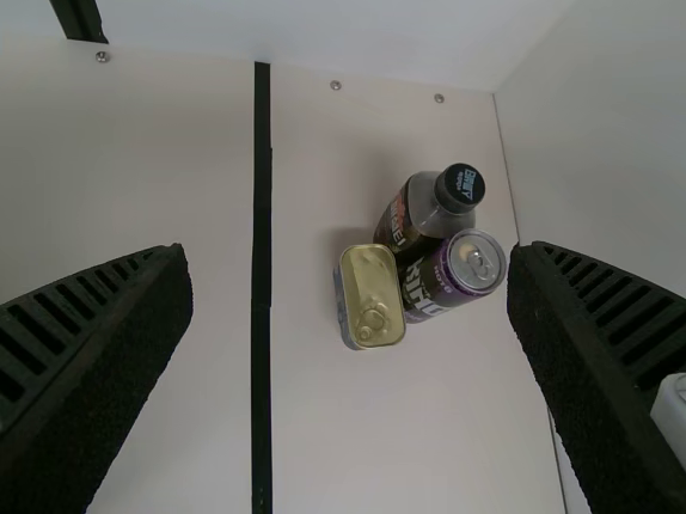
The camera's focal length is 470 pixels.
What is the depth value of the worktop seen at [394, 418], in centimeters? 46.5 cm from the camera.
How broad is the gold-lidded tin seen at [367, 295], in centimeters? Maybe 6.1 cm.
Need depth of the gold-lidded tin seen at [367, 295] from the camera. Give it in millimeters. Roughly 450 mm from the viewpoint.
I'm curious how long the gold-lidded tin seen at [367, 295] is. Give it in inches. Maybe 3.8 in.
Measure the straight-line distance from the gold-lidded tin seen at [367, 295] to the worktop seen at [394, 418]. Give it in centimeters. Roughly 12.9 cm.
